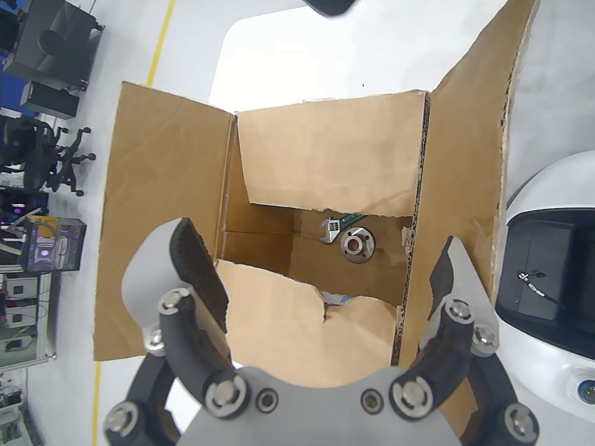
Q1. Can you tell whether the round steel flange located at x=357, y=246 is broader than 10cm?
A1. no

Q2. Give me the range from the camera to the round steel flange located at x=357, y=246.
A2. 39.1cm

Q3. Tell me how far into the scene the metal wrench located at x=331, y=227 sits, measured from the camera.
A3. 41.5cm

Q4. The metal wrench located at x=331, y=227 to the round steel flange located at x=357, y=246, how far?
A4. 5.5cm

